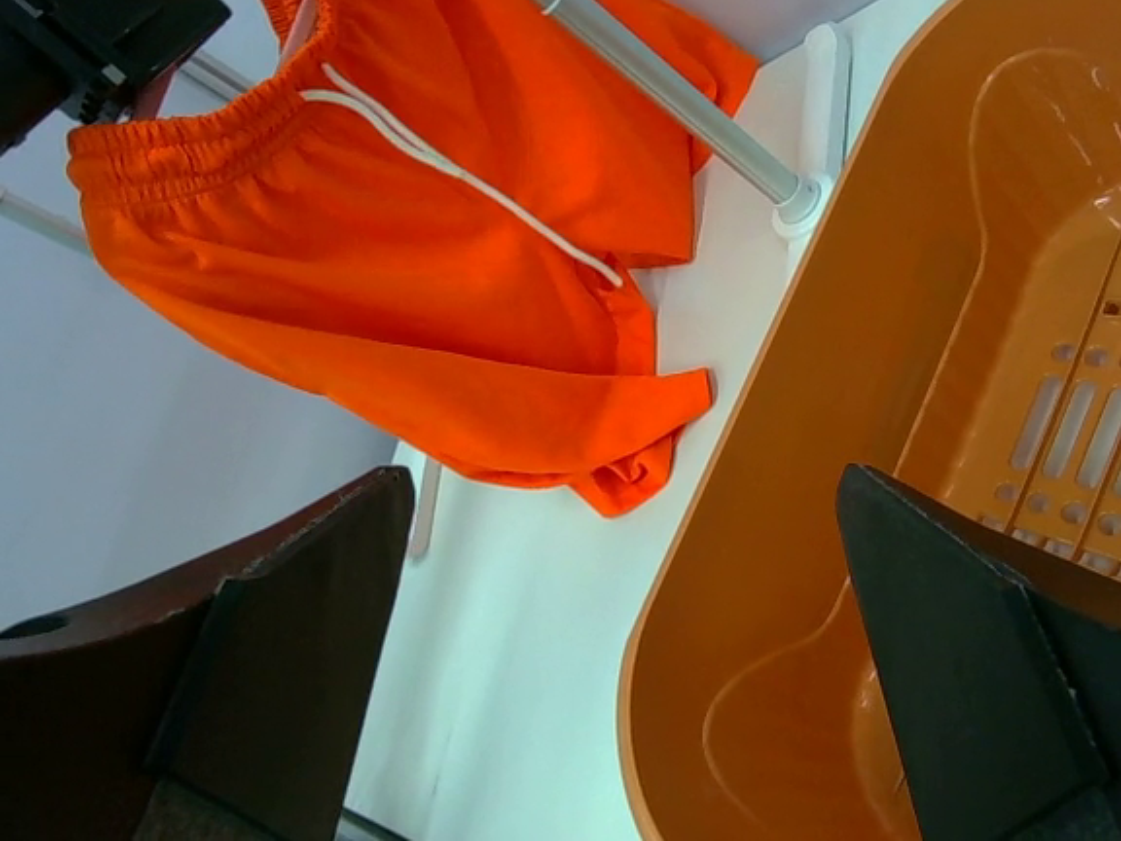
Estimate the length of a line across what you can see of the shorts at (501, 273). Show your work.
Physical span ≈ 35.6 cm
Edges: (258, 88), (693, 419)
Apparent span = sqrt((693 - 258)^2 + (419 - 88)^2) = 547 px
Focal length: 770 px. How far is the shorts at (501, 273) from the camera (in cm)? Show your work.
Distance = focal length * physical span / apparent span = 770 * 35.6 / 547 = 50.1 cm
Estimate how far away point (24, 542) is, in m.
0.718
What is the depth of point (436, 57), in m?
0.524
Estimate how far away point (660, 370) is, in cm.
63.3
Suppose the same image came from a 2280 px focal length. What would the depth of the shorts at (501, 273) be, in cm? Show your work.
Distance = focal length * physical span / apparent span = 2280 * 35.6 / 547 = 148.4 cm
